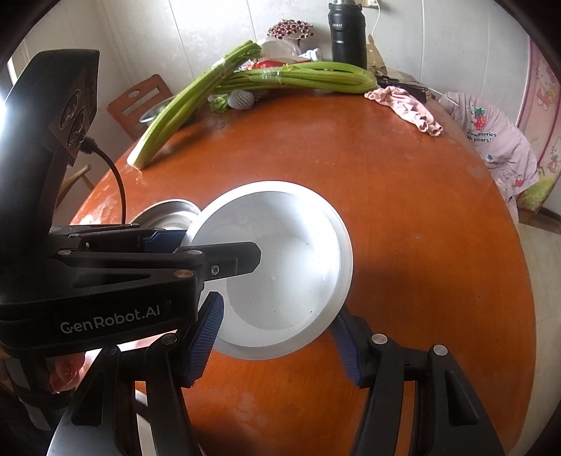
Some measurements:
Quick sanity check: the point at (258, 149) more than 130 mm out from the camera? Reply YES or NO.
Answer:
YES
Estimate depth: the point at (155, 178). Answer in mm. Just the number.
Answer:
329
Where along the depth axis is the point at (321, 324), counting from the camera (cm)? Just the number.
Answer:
9.5
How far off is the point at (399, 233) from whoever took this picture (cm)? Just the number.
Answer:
19.5
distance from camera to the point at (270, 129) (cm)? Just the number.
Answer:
34.6
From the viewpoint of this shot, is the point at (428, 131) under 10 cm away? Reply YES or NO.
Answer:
NO
